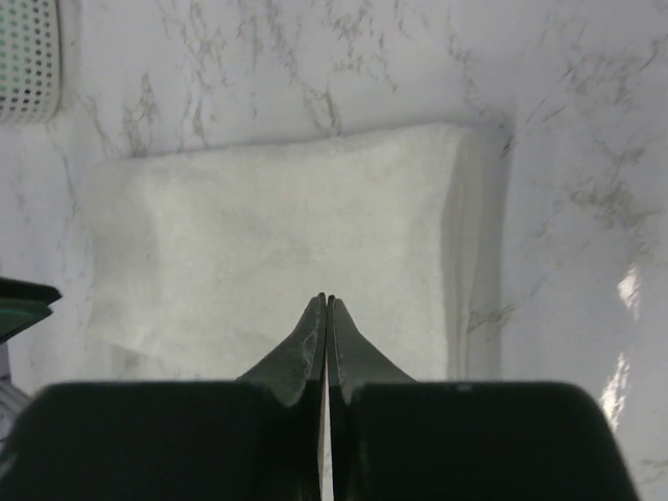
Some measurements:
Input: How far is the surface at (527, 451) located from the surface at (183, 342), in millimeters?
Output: 399 mm
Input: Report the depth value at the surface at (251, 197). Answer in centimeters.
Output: 32.0 cm
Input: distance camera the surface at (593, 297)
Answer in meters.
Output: 0.227 m
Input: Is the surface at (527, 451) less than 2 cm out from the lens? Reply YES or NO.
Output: NO
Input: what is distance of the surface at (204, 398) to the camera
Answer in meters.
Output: 0.033 m
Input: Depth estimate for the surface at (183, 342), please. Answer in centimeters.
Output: 39.0 cm
